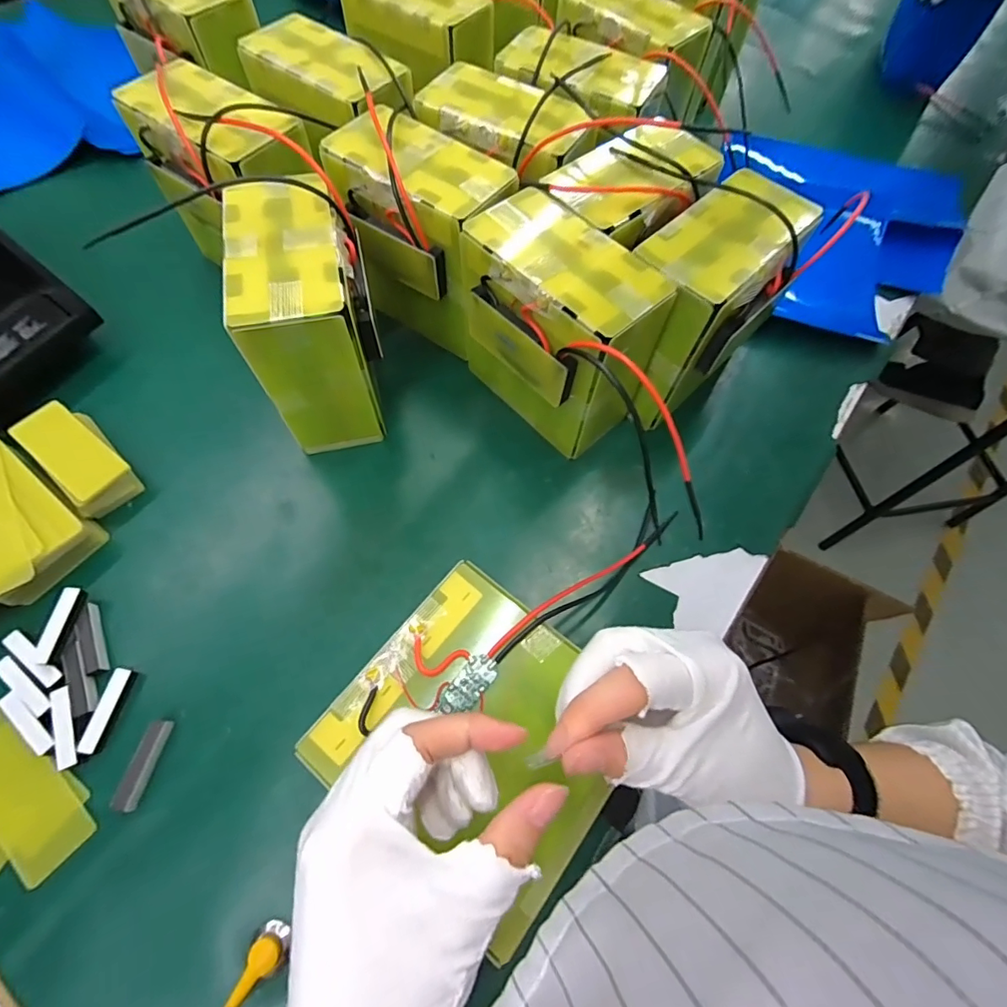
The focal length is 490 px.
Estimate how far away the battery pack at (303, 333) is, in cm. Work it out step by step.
Endpoints: (262, 181), (315, 453)
Real span ≈ 21.9 cm
Span in the image = √((315 - 262)² + (453 - 181)²) = 277 px
Depth = focal length · real span / span in the image = 490 · 21.9 / 277 = 38.7 cm
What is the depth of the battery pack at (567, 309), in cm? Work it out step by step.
Endpoints: (459, 236), (646, 367)
Real span ≈ 18.0 cm
Span in the image = √((646 - 459)² + (367 - 236)²) = 228 px
Depth = focal length · real span / span in the image = 490 · 18.0 / 228 = 38.7 cm
